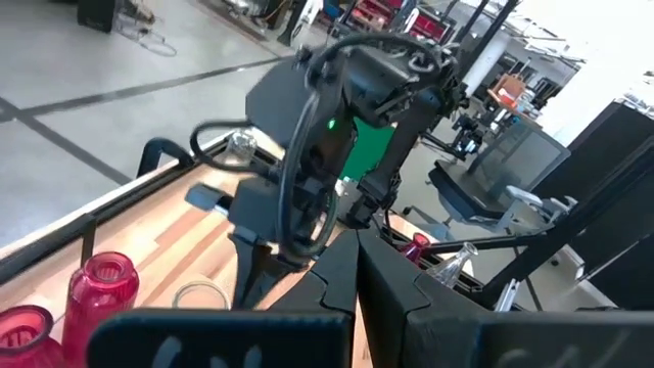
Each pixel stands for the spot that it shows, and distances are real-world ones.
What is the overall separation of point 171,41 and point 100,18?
2.260ft

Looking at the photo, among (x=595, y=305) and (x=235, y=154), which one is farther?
(x=595, y=305)

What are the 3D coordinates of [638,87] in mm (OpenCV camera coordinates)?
(3682, -1186, 3905)

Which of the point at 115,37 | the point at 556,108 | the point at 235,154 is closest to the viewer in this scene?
the point at 235,154

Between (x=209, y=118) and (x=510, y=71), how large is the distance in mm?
4185

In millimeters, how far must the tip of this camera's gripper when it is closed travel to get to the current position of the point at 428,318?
57

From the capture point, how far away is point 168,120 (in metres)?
2.387

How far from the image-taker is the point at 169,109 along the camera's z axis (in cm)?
250.3

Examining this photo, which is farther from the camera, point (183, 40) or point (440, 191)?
point (183, 40)

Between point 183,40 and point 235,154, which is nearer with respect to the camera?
point 235,154

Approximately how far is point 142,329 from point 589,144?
4.661m

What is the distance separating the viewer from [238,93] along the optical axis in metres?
3.329

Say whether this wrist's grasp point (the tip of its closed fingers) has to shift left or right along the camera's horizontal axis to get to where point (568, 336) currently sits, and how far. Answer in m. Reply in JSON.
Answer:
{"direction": "right", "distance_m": 0.016}

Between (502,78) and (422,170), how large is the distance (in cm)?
241.1

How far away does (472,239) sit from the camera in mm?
754

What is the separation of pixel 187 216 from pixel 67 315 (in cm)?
32.2

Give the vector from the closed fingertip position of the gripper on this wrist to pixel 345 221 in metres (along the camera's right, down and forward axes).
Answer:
(0.030, 0.063, 0.689)

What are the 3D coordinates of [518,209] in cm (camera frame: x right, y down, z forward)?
(128.3, 14.9, 222.7)

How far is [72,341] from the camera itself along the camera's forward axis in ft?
0.929

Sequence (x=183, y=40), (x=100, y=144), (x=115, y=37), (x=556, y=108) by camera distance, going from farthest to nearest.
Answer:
(x=556, y=108), (x=183, y=40), (x=115, y=37), (x=100, y=144)

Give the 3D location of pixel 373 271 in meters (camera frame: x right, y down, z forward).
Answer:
(0.011, 0.020, 0.079)

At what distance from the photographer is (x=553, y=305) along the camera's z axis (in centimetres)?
283.0

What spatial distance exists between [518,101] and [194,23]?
4.585 m

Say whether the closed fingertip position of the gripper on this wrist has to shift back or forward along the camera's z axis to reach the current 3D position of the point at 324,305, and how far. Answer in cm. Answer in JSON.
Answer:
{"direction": "back", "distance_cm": 5.1}

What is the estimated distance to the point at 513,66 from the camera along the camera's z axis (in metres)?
4.624

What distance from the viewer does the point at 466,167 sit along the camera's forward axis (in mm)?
2683

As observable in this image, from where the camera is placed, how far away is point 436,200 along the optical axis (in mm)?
3038
